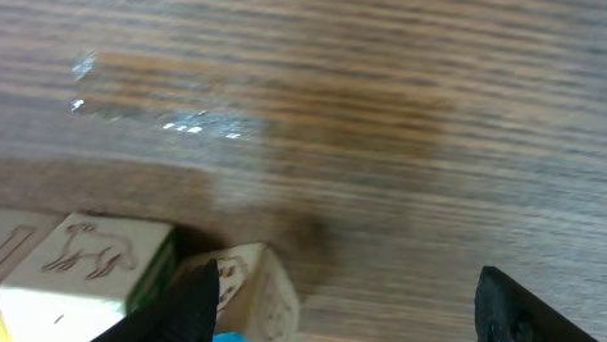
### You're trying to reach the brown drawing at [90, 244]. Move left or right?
Left.

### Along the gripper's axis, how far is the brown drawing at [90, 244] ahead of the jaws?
Approximately 0.6 inches.

